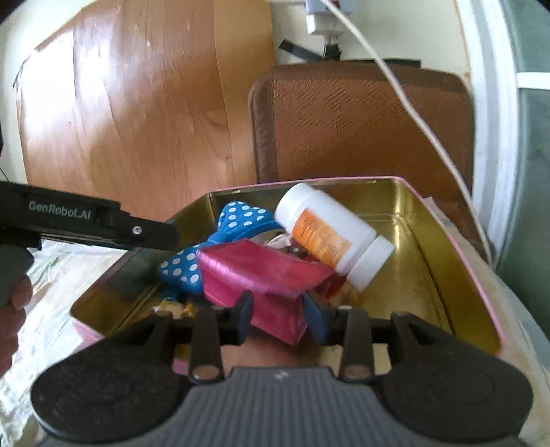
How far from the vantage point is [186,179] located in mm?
427

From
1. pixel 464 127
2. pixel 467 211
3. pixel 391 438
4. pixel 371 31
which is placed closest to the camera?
pixel 391 438

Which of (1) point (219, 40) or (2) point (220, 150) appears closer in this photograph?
(1) point (219, 40)

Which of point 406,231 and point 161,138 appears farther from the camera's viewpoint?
point 161,138

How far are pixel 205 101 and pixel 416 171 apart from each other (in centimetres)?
35.4

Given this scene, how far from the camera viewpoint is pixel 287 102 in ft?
1.095

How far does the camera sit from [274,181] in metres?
0.399

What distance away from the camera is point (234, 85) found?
0.339 metres

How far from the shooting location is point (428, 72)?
290 millimetres

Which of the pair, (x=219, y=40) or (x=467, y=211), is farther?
(x=467, y=211)

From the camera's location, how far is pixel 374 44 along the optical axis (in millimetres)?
295

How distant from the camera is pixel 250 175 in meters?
0.410

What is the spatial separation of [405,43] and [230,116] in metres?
0.315

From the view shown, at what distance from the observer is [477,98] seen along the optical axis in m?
0.287

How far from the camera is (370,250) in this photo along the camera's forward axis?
19.2cm

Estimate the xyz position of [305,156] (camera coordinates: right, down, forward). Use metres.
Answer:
(0.036, -0.121, 0.371)

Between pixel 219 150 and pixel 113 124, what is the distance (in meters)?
0.224

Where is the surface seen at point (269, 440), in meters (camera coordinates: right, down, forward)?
(-0.002, 0.037, 0.036)

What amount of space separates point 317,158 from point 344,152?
4.1 centimetres

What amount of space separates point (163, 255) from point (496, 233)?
1.643 feet

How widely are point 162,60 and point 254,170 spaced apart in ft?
0.834

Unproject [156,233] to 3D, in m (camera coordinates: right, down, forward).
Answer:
(-0.075, -0.002, 0.142)

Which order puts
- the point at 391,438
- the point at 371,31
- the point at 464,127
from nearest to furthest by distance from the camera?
1. the point at 391,438
2. the point at 371,31
3. the point at 464,127
